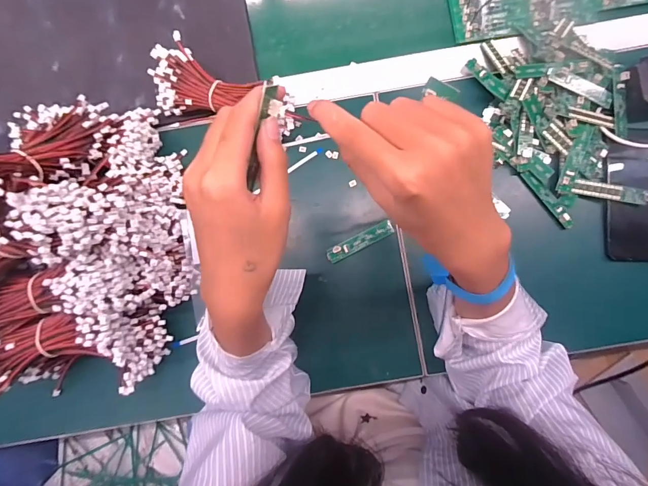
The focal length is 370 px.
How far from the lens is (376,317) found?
44.7 cm

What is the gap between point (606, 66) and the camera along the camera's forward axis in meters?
0.393

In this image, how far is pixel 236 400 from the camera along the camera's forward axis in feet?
1.065

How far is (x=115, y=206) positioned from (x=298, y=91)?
0.243 meters

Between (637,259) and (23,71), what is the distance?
790 mm

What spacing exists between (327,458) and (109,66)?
52.0 cm

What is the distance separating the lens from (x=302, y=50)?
47.5 cm

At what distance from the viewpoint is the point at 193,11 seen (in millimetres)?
495

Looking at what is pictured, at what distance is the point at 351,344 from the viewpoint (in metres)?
0.447

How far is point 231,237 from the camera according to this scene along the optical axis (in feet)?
0.737

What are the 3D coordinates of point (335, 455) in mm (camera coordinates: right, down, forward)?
(12, 196, 345)

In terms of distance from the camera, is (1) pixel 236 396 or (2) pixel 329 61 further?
(2) pixel 329 61

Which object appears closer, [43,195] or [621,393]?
[43,195]

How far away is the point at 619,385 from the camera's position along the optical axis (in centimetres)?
70.2

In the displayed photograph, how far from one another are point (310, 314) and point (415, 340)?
129 millimetres

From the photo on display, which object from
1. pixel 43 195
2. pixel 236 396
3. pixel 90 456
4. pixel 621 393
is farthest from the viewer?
pixel 90 456

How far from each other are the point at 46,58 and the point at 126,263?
307mm

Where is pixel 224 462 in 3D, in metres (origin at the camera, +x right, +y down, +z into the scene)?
(-0.075, 0.169, 0.296)

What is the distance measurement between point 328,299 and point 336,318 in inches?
0.97

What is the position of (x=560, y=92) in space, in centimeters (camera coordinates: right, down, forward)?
(27.0, -17.1, 40.2)

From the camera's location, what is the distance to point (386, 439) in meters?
0.482

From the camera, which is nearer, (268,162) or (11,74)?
(268,162)

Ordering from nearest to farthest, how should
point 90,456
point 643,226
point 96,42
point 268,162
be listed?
point 268,162 < point 643,226 < point 96,42 < point 90,456
